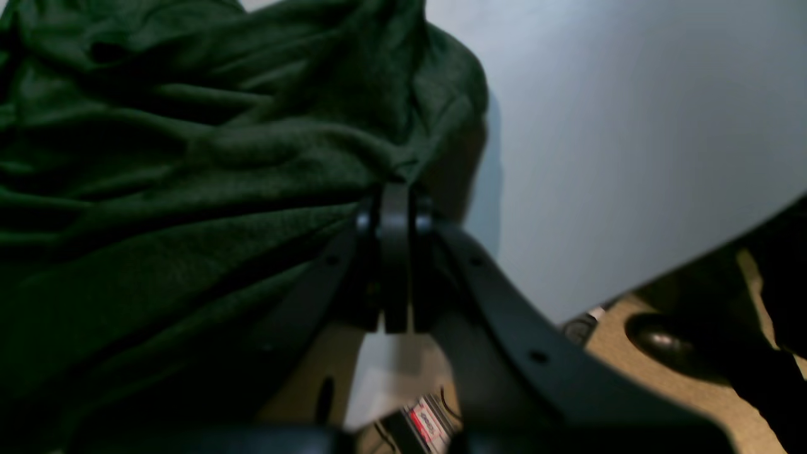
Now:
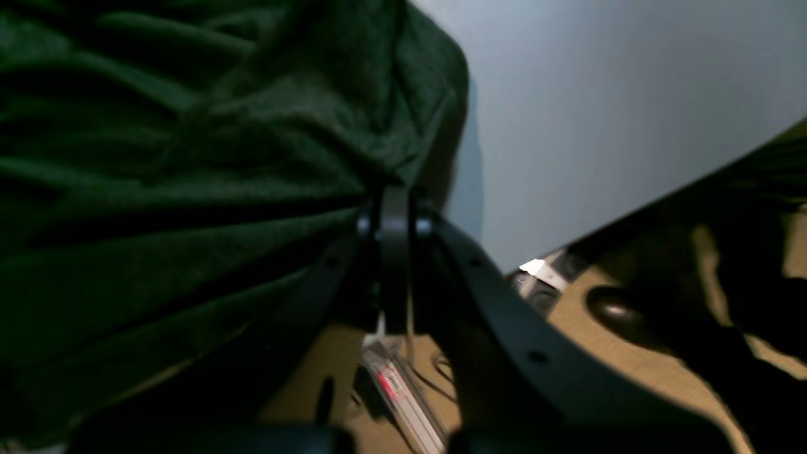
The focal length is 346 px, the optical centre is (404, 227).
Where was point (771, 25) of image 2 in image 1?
out of view
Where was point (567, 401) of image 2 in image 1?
on the gripper
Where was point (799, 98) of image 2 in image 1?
out of view
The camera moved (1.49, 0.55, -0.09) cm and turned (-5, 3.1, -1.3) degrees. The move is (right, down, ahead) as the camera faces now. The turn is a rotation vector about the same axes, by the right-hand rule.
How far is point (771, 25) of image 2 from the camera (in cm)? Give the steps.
In image 1: out of view, so can't triangulate
Estimated depth ≈ 12.3 cm
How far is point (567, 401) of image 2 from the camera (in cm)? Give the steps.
In image 1: it moves with the camera, so can't triangulate
Estimated depth ≈ 4.7 cm
